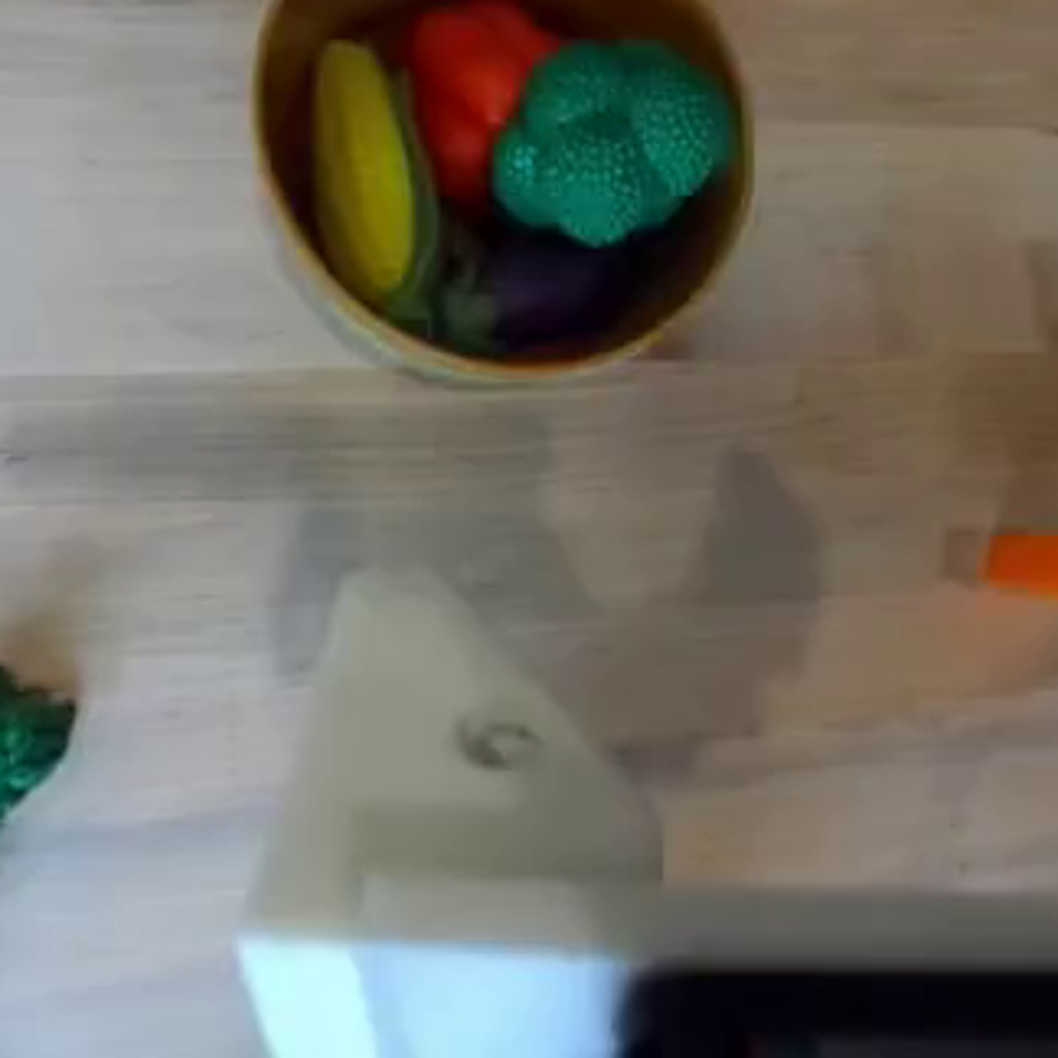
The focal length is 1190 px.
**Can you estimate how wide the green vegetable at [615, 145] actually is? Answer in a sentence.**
I'd say 68 millimetres.

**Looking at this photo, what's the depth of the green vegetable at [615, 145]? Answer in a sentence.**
It's roughly 342 millimetres from the lens.

